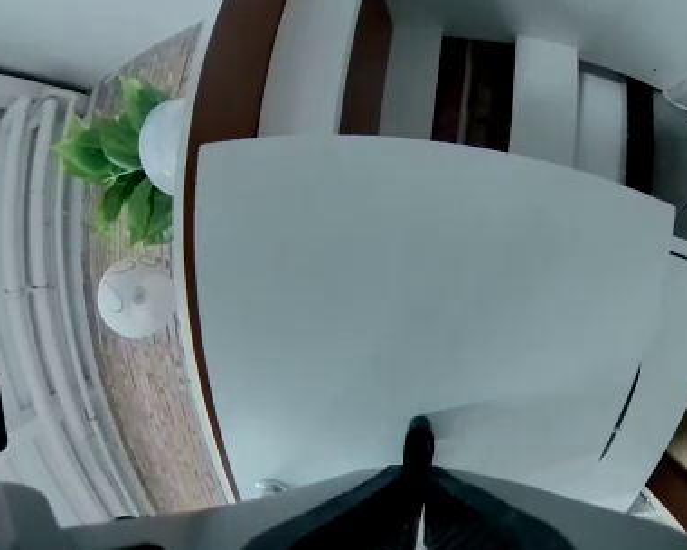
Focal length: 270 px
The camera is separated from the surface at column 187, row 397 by 1.152 metres.
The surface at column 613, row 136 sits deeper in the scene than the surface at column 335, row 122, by 0.251 metres.
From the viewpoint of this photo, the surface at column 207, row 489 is 1.236 metres away.
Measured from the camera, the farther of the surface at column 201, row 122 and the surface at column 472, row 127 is the surface at column 472, row 127.
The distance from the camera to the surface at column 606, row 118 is 0.484 metres.
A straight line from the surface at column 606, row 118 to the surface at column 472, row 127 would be 0.368 metres long.
